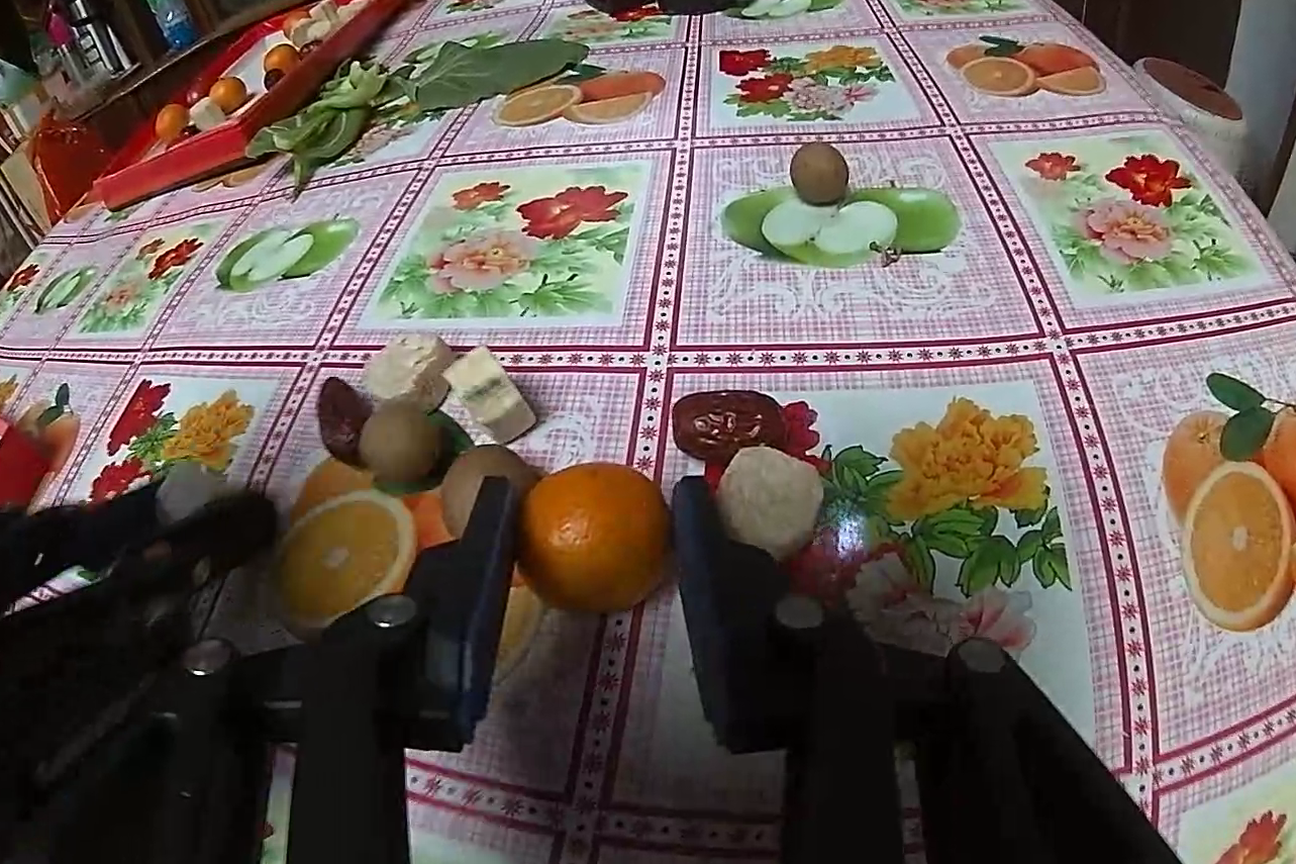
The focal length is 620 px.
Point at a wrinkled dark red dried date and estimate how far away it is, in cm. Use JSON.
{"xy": [711, 423], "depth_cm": 13.3}
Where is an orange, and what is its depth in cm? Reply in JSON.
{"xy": [594, 523], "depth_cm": 10.4}
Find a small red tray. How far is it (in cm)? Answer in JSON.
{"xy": [133, 177], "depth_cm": 34.7}
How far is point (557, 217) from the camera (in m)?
0.222
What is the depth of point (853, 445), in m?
0.136
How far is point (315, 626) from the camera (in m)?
0.131
